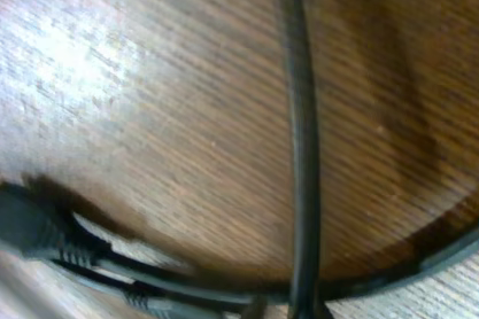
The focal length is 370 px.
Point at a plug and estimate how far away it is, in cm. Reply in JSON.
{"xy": [20, 222], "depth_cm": 12.1}
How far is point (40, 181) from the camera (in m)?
0.129
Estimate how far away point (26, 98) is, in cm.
11.5
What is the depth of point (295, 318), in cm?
10.5
